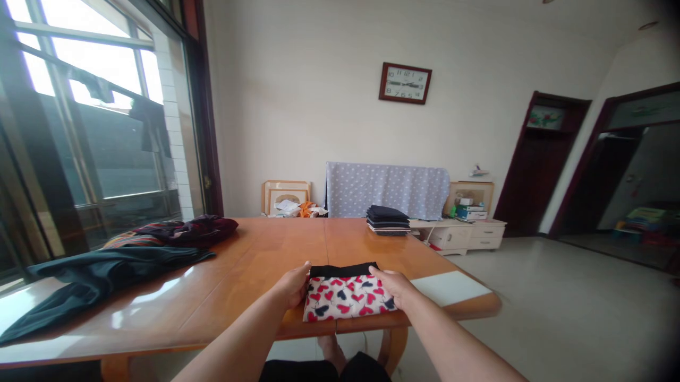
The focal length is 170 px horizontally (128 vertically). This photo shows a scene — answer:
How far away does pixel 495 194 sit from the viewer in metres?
2.337

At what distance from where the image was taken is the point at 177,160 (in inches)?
55.56

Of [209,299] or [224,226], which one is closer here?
[209,299]

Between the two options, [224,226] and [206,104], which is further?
[206,104]

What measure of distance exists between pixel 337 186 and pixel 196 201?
128.9 cm

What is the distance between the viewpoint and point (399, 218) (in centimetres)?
83.7

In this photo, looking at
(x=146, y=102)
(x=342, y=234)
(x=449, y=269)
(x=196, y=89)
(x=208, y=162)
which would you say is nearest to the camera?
(x=449, y=269)

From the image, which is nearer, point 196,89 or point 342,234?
point 342,234

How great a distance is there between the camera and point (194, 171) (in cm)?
139.3

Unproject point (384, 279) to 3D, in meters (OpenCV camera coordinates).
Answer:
(0.105, 0.269, 0.412)

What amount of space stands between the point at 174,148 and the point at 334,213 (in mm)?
1540

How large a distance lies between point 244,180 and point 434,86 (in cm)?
232.2

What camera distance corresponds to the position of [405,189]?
1.791 metres

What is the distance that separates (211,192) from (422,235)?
7.968ft

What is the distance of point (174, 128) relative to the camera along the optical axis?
132.4cm

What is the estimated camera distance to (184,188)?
151.7 centimetres

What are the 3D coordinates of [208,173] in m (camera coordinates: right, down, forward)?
(-1.125, -0.255, 1.436)

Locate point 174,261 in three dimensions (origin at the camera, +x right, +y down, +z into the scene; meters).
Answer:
(-0.522, 0.272, 0.530)

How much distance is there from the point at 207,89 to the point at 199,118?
0.293 meters

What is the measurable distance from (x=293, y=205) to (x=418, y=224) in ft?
4.355

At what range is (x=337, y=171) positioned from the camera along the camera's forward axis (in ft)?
5.196

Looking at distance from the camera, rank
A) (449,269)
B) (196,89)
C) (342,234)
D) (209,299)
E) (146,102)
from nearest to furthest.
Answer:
(209,299), (449,269), (342,234), (196,89), (146,102)

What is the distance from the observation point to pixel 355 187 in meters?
1.671
